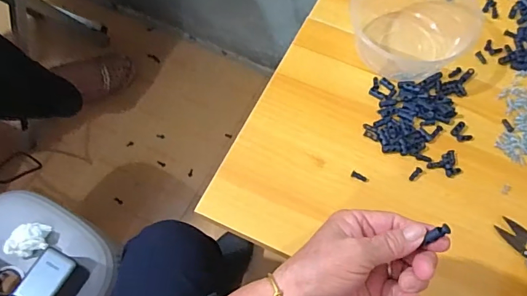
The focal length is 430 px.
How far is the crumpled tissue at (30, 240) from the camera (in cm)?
61.9
